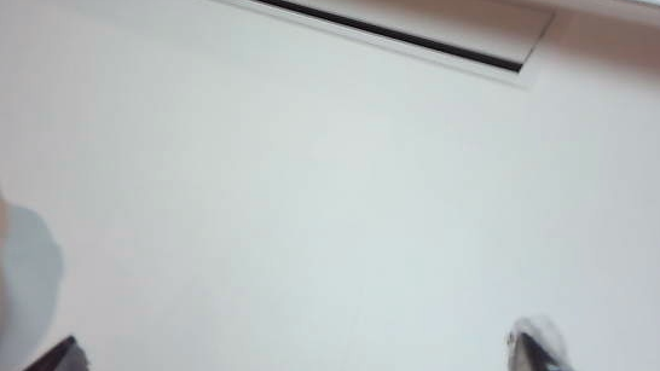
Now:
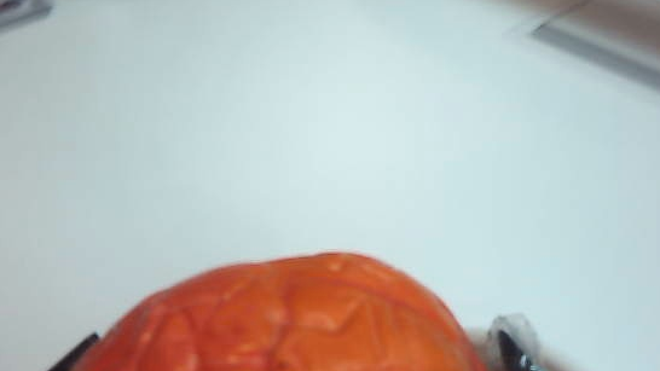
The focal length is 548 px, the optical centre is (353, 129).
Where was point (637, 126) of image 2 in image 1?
[196, 22]
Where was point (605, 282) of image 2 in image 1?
[121, 129]
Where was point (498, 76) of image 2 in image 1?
[95, 6]
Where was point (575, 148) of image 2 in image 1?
[140, 46]
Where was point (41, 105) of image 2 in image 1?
out of view
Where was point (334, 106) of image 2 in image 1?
out of view
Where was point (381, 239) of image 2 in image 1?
out of view
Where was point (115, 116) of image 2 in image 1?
out of view
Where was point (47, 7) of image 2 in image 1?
out of view
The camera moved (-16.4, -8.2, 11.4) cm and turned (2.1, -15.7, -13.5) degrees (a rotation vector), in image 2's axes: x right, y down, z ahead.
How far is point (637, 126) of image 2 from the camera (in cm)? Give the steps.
Same point in image 1: (196, 22)
Lens distortion: small
Without the rotation = (196, 22) rotated by (-2.1, 15.7, 13.5) degrees = (375, 31)
Parallax in x = 375 - 637 = -262 px
Pixels from centre = 375 - 353 = 22 px
Depth = (focal length * move right - pixels from centre * move ahead) / parallax = (548 * (-16.4) - 22 * 11.4) / (-262) = (-8987.2 - 250.8) / (-262) = -9238 / (-262) = 35.3 cm
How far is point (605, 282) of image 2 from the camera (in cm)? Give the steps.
Same point in image 1: (121, 129)
Lens distortion: small
Without the rotation = (121, 129) rotated by (-2.1, 15.7, 13.5) degrees = (286, 115)
Parallax in x = 286 - 605 = -319 px
Pixels from centre = 286 - 353 = -67 px
Depth = (focal length * move right - pixels from centre * move ahead) / parallax = (548 * (-16.4) - (-67) * 11.4) / (-319) = (-8987.2 - (-763.8)) / (-319) = -8223.4 / (-319) = 25.8 cm
